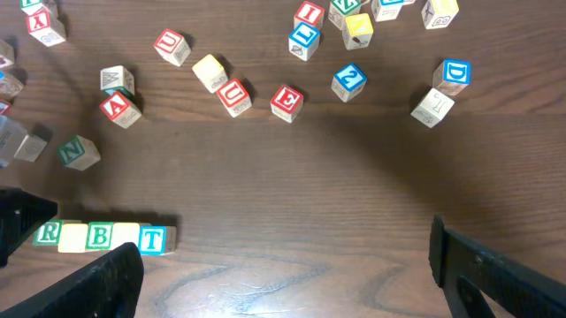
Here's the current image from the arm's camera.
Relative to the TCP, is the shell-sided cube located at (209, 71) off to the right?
no
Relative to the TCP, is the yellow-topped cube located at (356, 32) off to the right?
yes
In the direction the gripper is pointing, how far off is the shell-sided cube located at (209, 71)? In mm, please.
298 mm
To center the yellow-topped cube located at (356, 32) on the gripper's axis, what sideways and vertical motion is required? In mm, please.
95 mm to the right, 66 mm up
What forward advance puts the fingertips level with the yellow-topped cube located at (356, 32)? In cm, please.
32.5 cm
